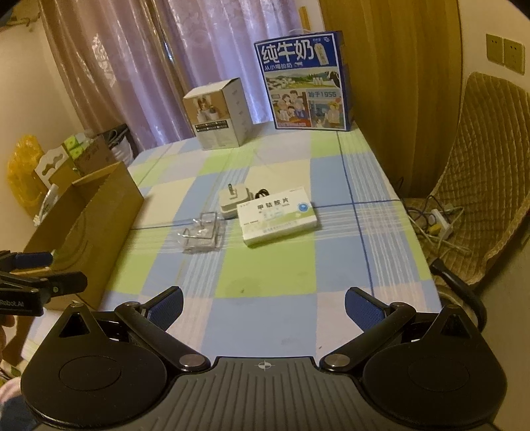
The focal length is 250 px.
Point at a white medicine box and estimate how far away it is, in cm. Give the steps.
Location: (280, 215)
Endpoints: (240, 226), (311, 205)
Size in pixels = sqrt((311 - 240)^2 + (226 - 205)^2) = 74 px
True size: about 12.2 cm
Distance = focal length * true size / size in pixels = 250 * 12.2 / 74 = 41.2 cm
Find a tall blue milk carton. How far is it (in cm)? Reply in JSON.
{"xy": [305, 81], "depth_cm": 55.9}
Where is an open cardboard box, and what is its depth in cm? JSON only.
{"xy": [99, 212], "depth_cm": 42.4}
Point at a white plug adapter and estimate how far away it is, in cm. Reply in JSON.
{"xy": [234, 199], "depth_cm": 46.5}
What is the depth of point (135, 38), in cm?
109.8
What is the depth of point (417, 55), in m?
0.535
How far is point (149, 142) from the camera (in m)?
1.676
